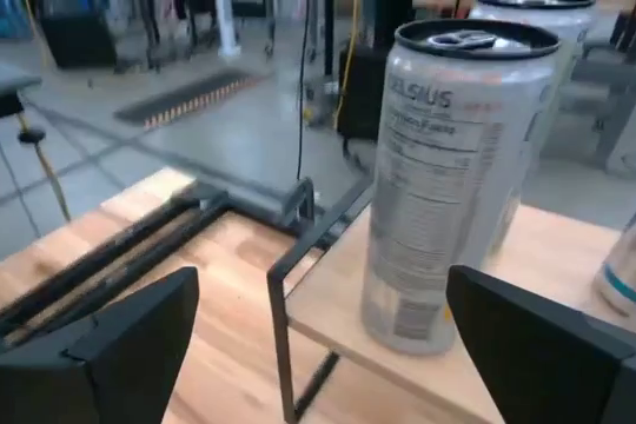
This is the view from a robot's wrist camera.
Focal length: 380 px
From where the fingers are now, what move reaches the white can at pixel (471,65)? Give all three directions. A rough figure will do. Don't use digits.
right: five centimetres, up: six centimetres, forward: three centimetres

